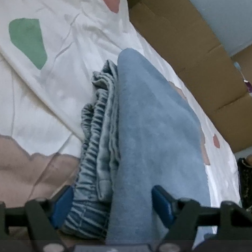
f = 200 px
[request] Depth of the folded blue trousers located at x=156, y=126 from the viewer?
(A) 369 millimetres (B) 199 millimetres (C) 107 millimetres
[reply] (B) 199 millimetres
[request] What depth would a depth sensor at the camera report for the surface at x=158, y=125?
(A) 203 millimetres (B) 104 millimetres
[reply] (A) 203 millimetres
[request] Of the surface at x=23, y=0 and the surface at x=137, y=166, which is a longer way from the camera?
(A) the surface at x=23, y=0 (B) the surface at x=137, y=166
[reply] (A) the surface at x=23, y=0
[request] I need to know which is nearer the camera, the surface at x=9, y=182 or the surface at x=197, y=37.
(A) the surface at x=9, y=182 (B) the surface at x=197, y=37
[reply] (A) the surface at x=9, y=182
